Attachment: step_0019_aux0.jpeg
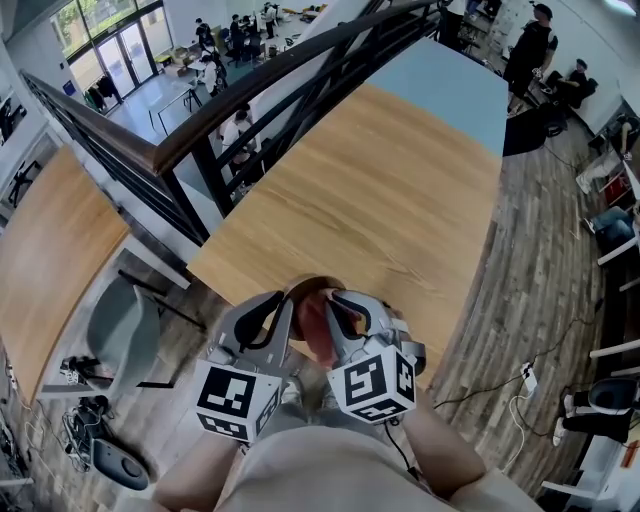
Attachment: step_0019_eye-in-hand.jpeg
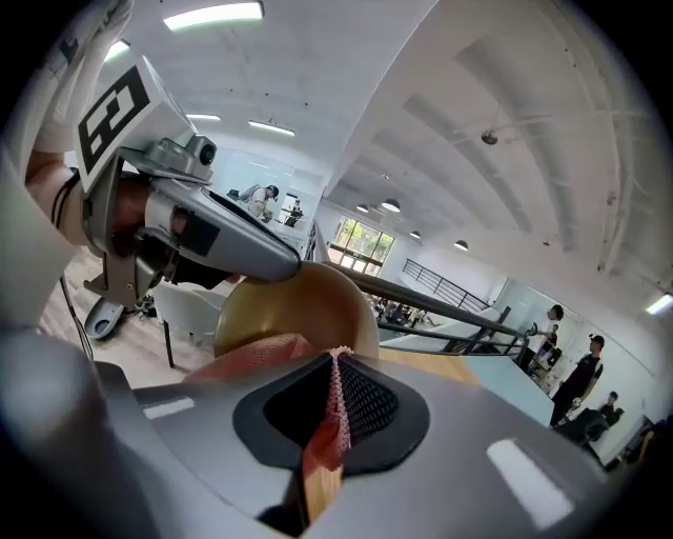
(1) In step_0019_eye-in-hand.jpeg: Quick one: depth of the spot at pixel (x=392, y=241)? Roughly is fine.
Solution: About 26 ft
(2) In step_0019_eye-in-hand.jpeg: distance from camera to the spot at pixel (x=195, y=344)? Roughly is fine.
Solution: About 3 ft
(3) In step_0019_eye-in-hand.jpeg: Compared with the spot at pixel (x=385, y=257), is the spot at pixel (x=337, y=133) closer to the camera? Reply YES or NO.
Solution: YES
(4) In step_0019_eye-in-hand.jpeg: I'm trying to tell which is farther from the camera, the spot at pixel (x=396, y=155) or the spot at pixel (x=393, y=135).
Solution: The spot at pixel (x=396, y=155)
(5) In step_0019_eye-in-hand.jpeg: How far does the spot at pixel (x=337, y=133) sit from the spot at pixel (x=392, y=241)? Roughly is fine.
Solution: About 19 ft
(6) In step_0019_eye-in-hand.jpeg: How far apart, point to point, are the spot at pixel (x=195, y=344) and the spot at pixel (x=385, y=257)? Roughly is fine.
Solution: About 27 ft
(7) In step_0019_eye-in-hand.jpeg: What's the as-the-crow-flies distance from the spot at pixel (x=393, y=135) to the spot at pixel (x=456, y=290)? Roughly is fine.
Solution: About 20 ft
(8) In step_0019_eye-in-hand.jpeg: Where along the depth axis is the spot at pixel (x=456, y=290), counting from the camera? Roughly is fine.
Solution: About 19 ft
